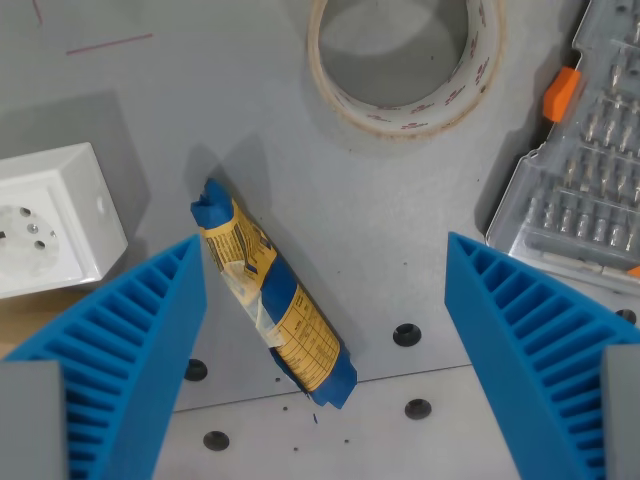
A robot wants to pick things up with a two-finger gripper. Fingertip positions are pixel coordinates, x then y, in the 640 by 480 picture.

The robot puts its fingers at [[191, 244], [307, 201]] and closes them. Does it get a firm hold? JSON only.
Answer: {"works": false, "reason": "off_balance"}

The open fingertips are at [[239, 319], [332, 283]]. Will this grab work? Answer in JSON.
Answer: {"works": true}

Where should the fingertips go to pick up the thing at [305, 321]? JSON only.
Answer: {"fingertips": [[239, 335], [322, 259]]}

